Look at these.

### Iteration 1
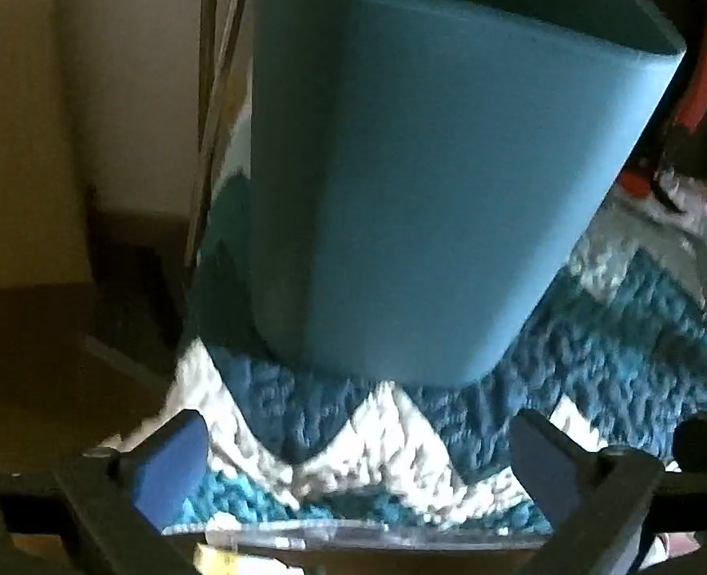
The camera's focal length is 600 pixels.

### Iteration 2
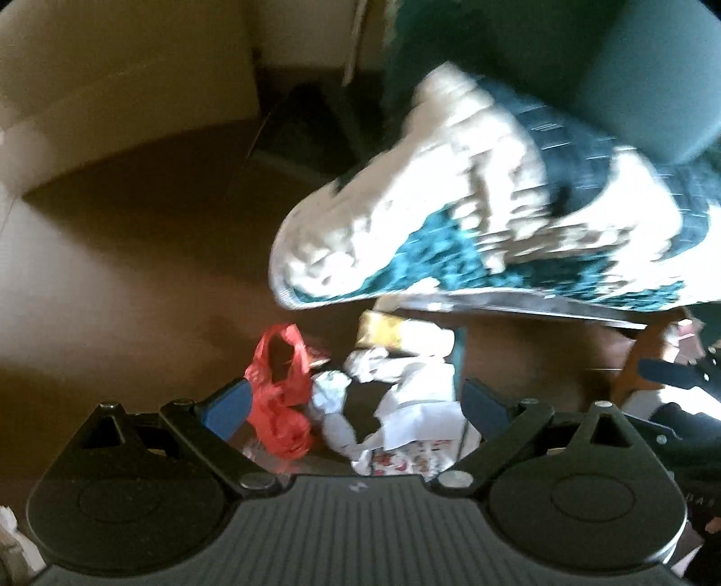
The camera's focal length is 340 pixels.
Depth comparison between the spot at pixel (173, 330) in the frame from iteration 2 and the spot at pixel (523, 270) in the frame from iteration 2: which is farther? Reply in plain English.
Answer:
Of the spot at pixel (173, 330) in the frame from iteration 2 and the spot at pixel (523, 270) in the frame from iteration 2, the one sitting further away is the spot at pixel (173, 330) in the frame from iteration 2.
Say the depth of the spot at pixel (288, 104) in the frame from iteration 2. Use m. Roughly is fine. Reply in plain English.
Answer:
The camera sees the spot at pixel (288, 104) in the frame from iteration 2 at a depth of 0.60 m.
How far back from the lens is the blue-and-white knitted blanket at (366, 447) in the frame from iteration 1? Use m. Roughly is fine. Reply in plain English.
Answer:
The blue-and-white knitted blanket at (366, 447) in the frame from iteration 1 sits 0.42 m from the camera.
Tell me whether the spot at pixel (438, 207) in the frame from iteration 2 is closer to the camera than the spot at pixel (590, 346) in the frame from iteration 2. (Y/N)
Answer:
Y.
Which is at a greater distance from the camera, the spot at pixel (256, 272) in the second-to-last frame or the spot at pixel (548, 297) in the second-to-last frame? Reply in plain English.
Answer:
Between the spot at pixel (256, 272) in the second-to-last frame and the spot at pixel (548, 297) in the second-to-last frame, the one lying at greater depth is the spot at pixel (548, 297) in the second-to-last frame.
